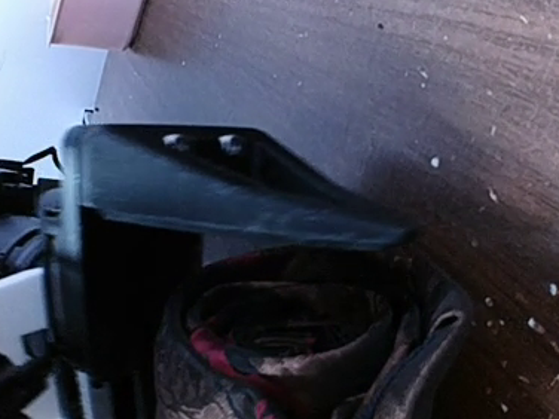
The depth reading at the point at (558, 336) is 9.6 centimetres.
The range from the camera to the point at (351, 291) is 12.1 centimetres.
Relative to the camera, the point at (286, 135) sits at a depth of 20.2 centimetres.
